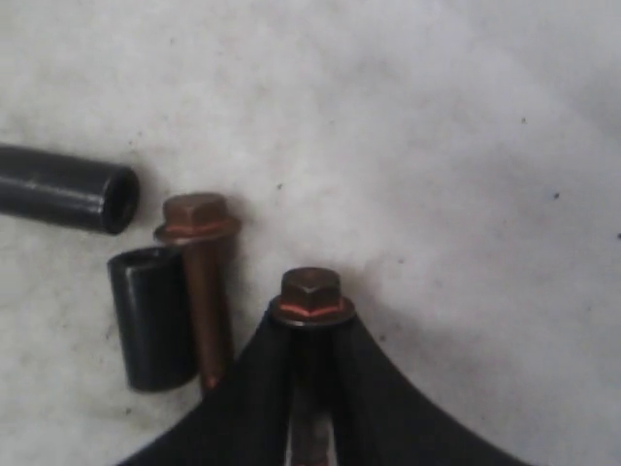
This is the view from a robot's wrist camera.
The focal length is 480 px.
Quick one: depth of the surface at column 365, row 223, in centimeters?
Around 12.6 cm.
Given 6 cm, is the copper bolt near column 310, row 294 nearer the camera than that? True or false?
False.
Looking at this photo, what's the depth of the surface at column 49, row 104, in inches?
Around 4.9 in.
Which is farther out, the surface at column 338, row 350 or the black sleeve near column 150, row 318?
The black sleeve near column 150, row 318.
